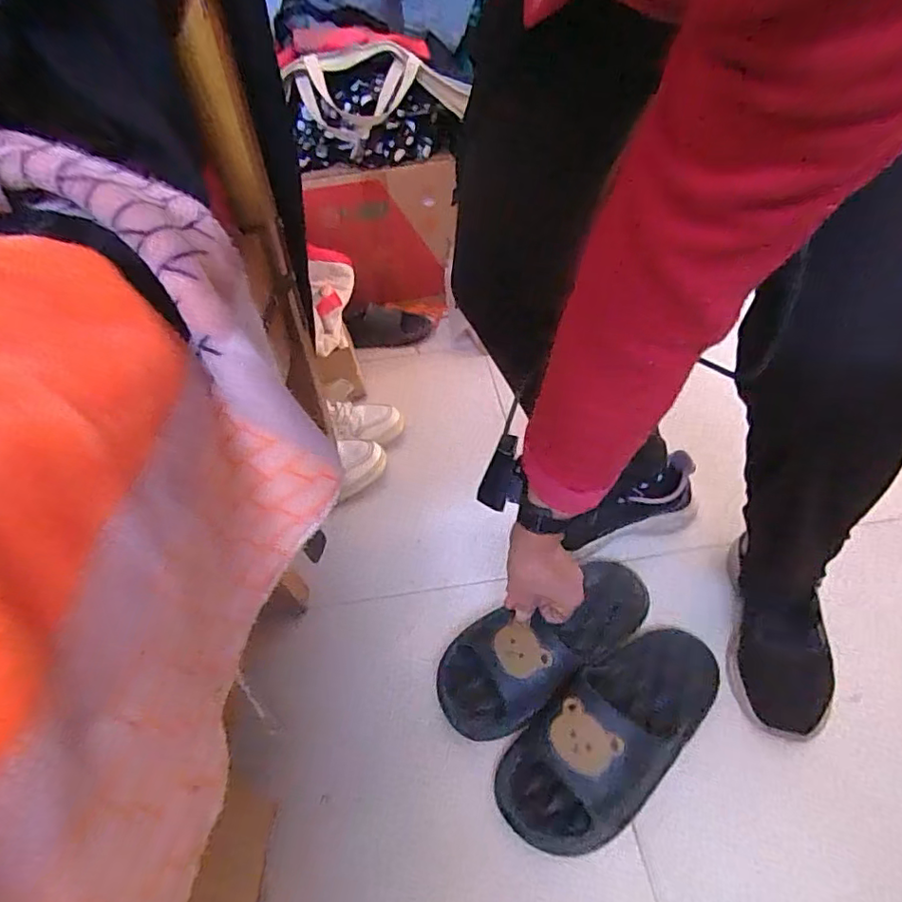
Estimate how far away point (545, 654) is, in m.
0.613
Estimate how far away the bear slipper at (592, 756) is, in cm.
58.5
